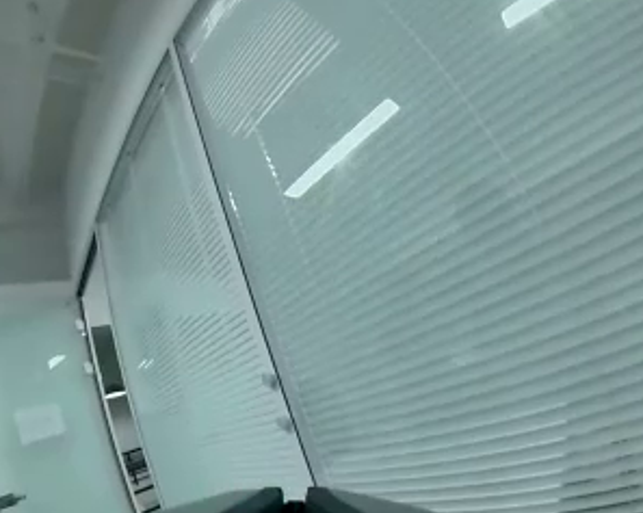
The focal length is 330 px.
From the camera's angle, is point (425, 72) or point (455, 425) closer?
point (455, 425)

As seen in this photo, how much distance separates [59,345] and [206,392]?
1632 millimetres

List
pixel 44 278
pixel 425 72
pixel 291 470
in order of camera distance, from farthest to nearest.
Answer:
pixel 44 278 → pixel 291 470 → pixel 425 72

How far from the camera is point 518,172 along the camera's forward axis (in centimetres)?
40.5

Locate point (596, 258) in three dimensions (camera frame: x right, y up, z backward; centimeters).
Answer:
(33.0, 1.3, -33.7)

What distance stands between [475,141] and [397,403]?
0.413 metres

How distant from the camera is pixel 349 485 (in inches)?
20.59

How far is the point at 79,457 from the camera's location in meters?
1.411

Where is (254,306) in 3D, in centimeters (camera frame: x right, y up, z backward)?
(-14.7, -10.6, -70.1)

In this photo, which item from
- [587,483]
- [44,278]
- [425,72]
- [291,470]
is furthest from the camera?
[44,278]

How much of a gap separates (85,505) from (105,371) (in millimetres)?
878

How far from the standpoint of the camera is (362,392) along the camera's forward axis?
53.1 cm

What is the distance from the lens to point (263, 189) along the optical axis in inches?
28.37

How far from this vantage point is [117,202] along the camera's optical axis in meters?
1.429

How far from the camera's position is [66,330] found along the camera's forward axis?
178.9 centimetres

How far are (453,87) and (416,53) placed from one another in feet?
0.310

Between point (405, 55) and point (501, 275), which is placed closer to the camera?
point (501, 275)

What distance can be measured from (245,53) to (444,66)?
53.7 cm

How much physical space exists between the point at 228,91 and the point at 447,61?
57.1 centimetres

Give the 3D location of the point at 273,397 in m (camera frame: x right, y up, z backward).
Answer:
(-0.103, -0.302, -0.656)

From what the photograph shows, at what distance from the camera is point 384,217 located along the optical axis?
0.533 m

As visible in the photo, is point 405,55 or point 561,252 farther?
point 405,55

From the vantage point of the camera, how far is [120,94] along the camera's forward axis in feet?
4.521
